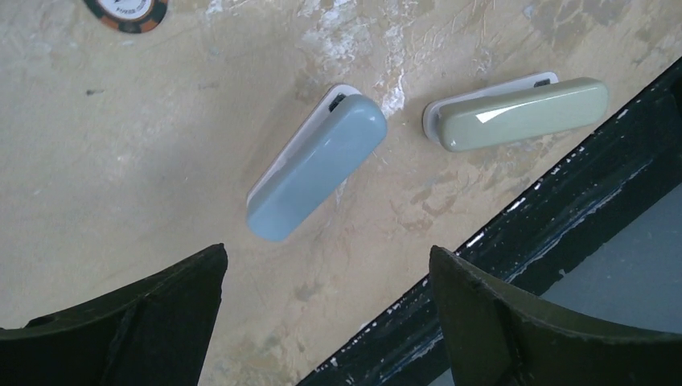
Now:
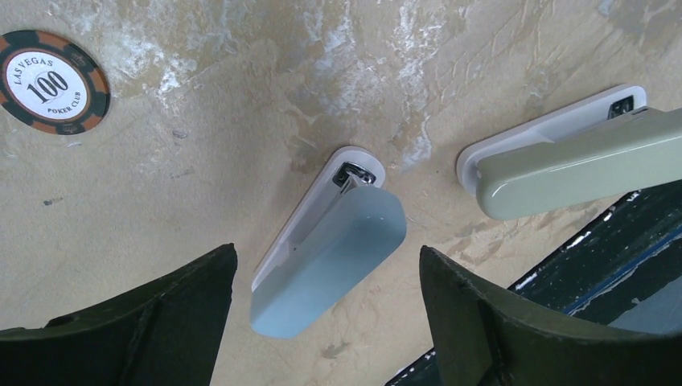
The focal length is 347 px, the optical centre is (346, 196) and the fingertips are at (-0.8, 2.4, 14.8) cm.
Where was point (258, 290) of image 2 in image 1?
[253, 198]
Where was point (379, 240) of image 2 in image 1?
[366, 132]
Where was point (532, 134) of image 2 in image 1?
[480, 94]
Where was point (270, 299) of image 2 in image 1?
[265, 196]
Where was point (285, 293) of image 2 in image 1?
[278, 190]
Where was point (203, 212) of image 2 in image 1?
[218, 125]
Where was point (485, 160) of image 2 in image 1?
[445, 105]
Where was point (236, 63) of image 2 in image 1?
[268, 1]
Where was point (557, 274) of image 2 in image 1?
[500, 236]
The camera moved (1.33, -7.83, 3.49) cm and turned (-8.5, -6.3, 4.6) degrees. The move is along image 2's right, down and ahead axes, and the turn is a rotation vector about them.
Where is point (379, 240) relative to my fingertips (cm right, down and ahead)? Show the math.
Same point in image 1: (366, 132)
Lens distortion: small
Without the rotation = (366, 132) rotated by (8.5, 6.3, -4.6) degrees = (399, 73)
Shift in y = 73 - 240 = -167 px
Pixels from centre = 73 - 196 = -123 px
Depth = (focal length × move down - pixels from centre × move ahead) / shift = (347 × (-7.83) - (-123) × 3.49) / (-167) = (-2717.01 - (-429.27)) / (-167) = -2287.74 / (-167) = 13.7 cm
Right of the camera = (x - centre x) × depth / focal length = (379 - 346) × 13.7 / 347 = 1.3 cm
Down from the camera = (y - centre y) × depth / focal length = (240 - 196) × 13.7 / 347 = 1.7 cm
From the fingertips = (right, down, depth) - fingertips = (1.3, 1.7, 13.7) - (-0.8, 2.4, 14.8) = (2.1, -0.7, -1.1) cm
If I closed now, would that point be between the fingertips? maybe
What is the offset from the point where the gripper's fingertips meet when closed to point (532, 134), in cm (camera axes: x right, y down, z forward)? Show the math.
Same point in image 1: (480, 94)
Lens distortion: small
Without the rotation = (480, 94) rotated by (8.5, 6.3, -4.6) degrees = (524, 14)
Shift in y = 14 - 134 = -120 px
Pixels from centre = 14 - 196 = -182 px
Depth = (focal length × move down - pixels from centre × move ahead) / shift = (347 × (-7.83) - (-182) × 3.49) / (-120) = (-2717.01 - (-635.18)) / (-120) = -2081.83 / (-120) = 17.3 cm
Right of the camera = (x - centre x) × depth / focal length = (532 - 346) × 17.3 / 347 = 9.3 cm
Down from the camera = (y - centre y) × depth / focal length = (134 - 196) × 17.3 / 347 = -3.1 cm
From the fingertips = (right, down, depth) - fingertips = (9.3, -3.1, 17.3) - (-0.8, 2.4, 14.8) = (10.1, -5.5, 2.5) cm
If I closed now, would that point be between the fingertips? no
